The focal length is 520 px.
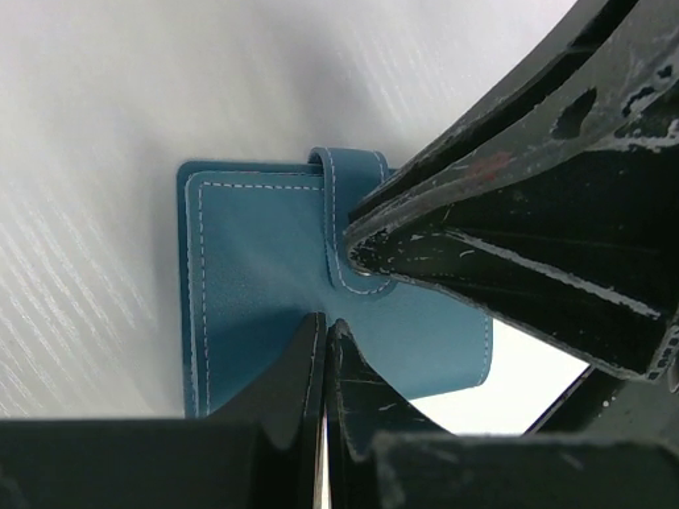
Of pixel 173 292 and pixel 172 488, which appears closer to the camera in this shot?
pixel 172 488

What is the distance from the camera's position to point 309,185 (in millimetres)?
149

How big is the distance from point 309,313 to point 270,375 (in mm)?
53

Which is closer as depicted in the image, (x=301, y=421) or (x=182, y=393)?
(x=301, y=421)

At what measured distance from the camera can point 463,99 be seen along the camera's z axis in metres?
0.20

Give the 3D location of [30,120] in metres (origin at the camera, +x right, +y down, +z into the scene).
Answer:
(-0.078, -0.034, 0.127)

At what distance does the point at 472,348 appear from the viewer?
0.18 m

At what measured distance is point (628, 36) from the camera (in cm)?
7.7

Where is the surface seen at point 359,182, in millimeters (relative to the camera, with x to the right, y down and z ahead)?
(6, -21, 153)

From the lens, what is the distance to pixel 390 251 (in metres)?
0.13

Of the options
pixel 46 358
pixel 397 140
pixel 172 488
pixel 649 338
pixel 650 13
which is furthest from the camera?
pixel 397 140

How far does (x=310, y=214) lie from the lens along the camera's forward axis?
0.15 metres

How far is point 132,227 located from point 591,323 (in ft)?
0.39

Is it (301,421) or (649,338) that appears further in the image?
(649,338)

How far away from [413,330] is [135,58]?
4.52 inches

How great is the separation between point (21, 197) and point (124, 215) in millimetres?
25

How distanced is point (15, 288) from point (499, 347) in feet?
0.56

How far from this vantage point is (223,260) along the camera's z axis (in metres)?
0.14

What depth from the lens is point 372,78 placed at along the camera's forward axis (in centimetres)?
17.5

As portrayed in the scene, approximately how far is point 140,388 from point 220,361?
0.98 inches

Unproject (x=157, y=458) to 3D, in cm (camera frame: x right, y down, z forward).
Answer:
(-1.1, 1.3, 3.2)

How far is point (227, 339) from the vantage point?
5.52 inches

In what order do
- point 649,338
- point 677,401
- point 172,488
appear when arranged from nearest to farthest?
point 172,488 < point 649,338 < point 677,401
